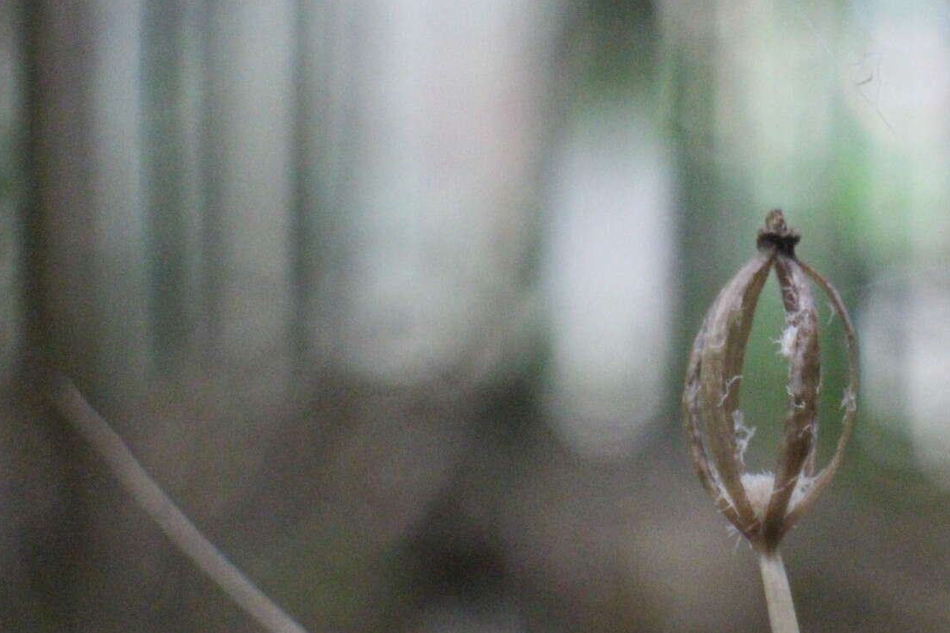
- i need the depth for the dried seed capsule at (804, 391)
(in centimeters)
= 13.3
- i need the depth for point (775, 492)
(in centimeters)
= 13.4
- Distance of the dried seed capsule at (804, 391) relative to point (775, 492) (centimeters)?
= 0.8
